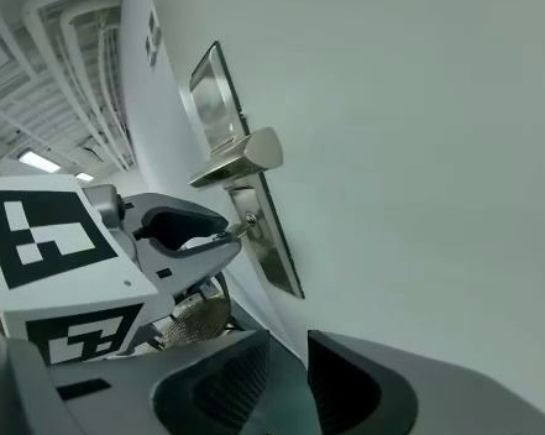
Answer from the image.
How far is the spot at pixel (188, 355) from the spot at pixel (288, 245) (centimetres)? 17.4 centimetres
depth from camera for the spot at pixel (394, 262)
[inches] 4.9 inches
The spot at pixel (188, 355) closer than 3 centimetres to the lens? no
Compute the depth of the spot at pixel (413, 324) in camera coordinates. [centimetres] 12.9 centimetres
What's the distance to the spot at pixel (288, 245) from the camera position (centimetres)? 22.7 centimetres
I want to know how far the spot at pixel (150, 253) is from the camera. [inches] 4.8 inches
